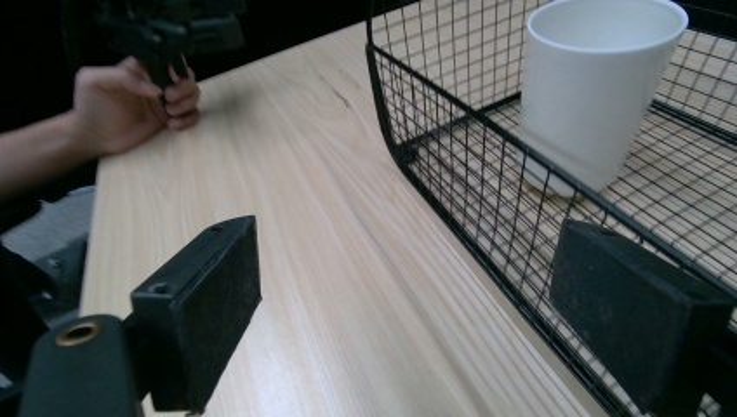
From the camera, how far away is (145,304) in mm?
60

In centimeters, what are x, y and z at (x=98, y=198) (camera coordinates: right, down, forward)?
(-26.0, -0.9, 36.2)

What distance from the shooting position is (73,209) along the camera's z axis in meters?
1.474

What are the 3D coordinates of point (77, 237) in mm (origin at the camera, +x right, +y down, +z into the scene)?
(-1042, 104, 1345)

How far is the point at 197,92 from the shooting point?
0.418 meters

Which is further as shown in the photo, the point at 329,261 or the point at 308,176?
the point at 308,176

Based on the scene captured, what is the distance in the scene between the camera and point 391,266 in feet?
0.813

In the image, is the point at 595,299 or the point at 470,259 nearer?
the point at 595,299

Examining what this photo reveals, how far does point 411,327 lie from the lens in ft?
0.712

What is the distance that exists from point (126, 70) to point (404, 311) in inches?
13.40

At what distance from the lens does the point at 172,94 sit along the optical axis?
1.272 feet

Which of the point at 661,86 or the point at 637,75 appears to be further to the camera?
the point at 661,86

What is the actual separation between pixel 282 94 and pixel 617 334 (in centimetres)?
42.5

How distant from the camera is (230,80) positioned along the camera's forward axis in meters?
0.491

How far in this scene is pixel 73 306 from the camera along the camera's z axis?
1.133m

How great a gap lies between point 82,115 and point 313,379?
34.7 centimetres

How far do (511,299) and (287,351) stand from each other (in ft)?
0.435

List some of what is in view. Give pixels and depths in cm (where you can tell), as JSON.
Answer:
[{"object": "basket wall", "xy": [452, 164]}, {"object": "cup", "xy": [600, 86], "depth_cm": 18.4}]
